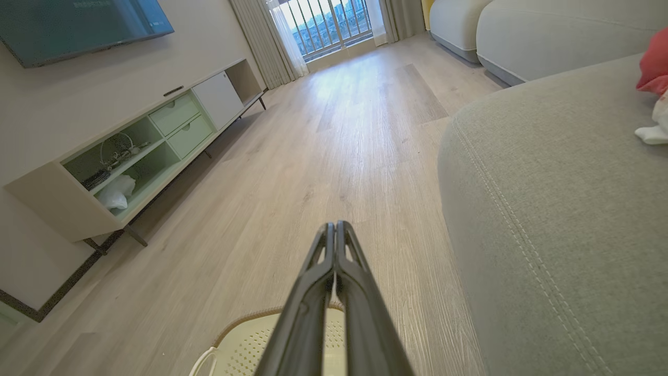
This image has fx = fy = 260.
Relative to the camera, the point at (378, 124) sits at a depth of 1.4 m.
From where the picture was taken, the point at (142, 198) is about 1.2 m away.
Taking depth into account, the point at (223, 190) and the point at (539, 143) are 1.4 m apart.
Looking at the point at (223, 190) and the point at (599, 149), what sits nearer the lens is the point at (599, 149).
